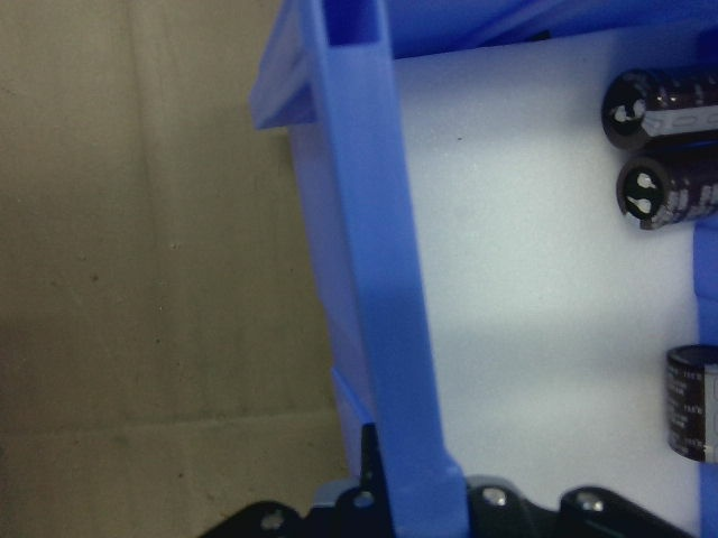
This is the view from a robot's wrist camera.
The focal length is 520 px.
Input: how far away is the spot at column 433, row 120 from the camera in this shot
Output: approximately 0.228 meters
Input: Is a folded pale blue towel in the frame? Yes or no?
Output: no
Input: what depth is the blue wall seen at column 380, row 291 at
Output: approximately 0.091 meters
Input: Report the depth value at the spot at column 608, row 370.
Output: approximately 0.264 meters
